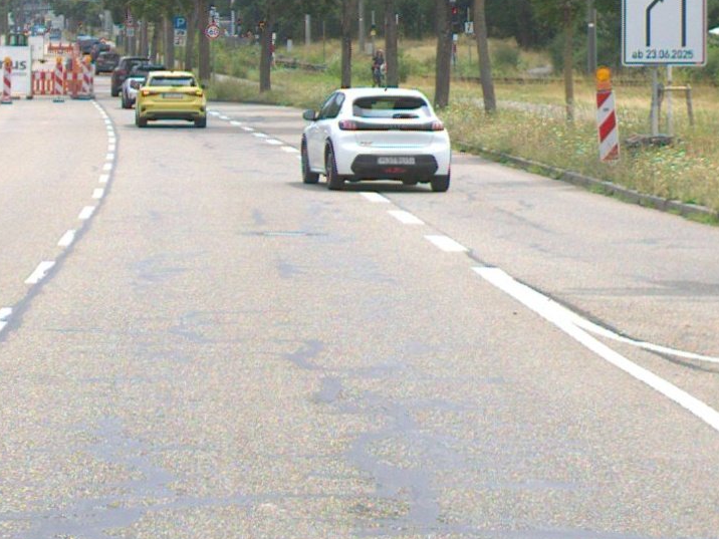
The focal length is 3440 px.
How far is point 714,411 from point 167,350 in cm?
434

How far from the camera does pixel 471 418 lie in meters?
16.0

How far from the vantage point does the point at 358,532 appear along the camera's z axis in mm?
11866

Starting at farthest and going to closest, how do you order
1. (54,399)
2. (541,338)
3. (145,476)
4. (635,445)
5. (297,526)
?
1. (541,338)
2. (54,399)
3. (635,445)
4. (145,476)
5. (297,526)

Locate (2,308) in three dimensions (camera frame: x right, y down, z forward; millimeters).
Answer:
(-2399, 262, 23105)

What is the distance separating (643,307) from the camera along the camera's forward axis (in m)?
24.4

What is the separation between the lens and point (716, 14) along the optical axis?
167 feet

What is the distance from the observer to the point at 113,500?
12.7m

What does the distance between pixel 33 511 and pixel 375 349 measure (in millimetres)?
7463

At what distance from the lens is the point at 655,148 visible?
5057 centimetres

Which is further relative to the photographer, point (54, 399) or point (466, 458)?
point (54, 399)

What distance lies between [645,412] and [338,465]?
2629 millimetres

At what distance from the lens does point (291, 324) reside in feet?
72.4

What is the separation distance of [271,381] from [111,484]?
4.60 metres

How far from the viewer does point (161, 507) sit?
12507 mm

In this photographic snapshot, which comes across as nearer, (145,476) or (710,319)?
(145,476)

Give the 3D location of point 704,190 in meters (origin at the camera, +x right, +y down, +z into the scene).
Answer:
(4.32, -0.99, 43.21)

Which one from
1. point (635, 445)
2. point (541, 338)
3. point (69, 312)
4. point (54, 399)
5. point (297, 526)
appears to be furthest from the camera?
point (69, 312)

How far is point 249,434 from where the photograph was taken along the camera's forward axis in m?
15.1

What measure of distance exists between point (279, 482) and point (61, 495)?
947 mm

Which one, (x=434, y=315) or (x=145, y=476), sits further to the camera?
(x=434, y=315)

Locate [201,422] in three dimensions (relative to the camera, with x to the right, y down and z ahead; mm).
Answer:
(-719, 686, 15618)

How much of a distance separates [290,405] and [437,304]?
7.81 m
